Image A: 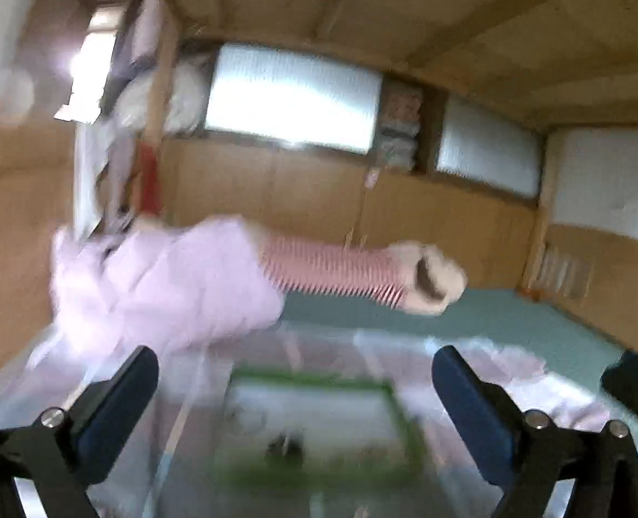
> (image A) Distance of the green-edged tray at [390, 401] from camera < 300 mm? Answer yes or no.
no
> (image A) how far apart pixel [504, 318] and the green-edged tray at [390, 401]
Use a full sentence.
Pixel [504, 318] and the green-edged tray at [390, 401] sit about 900 mm from each other.
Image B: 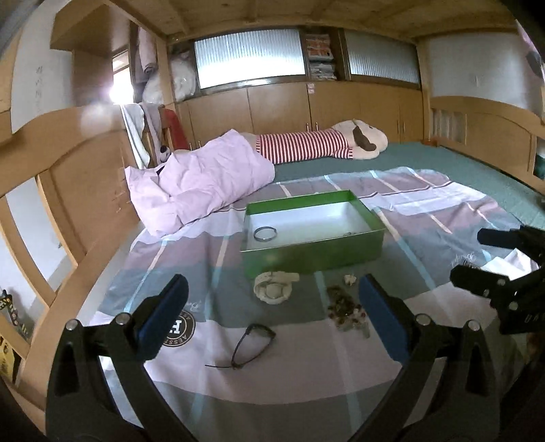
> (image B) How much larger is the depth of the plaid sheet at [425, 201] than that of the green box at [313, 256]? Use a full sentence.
The extra depth of the plaid sheet at [425, 201] over the green box at [313, 256] is 182 mm.
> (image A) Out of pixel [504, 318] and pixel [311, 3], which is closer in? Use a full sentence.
Of pixel [504, 318] and pixel [311, 3], nearest the camera position is pixel [311, 3].
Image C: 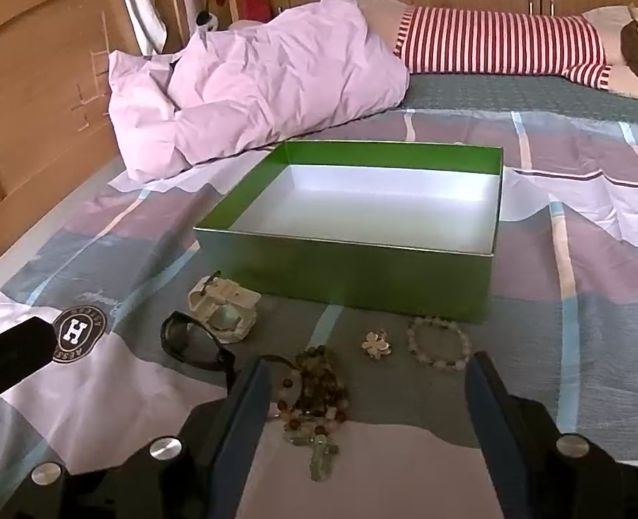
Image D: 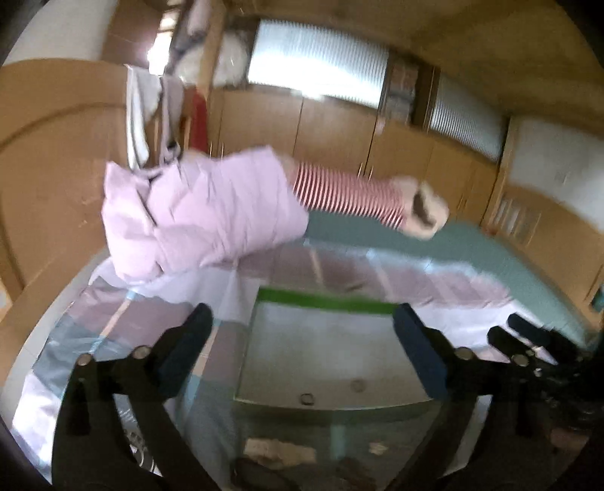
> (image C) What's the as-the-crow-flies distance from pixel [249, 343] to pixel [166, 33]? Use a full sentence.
The 3D distance between pixel [249, 343] and pixel [166, 33] comes to 785 mm.
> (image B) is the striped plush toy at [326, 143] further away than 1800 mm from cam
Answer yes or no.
no
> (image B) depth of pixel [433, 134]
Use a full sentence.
Relative to the camera, pixel [433, 134] sits at a depth of 1283 mm.
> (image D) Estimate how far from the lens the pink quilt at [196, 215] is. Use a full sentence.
The camera sees the pink quilt at [196, 215] at a depth of 477 mm.
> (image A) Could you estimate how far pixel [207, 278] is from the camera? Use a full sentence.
From the lens, pixel [207, 278] is about 730 mm away.
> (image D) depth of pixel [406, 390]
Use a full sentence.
As far as I can tell, pixel [406, 390] is 287 mm from the camera.
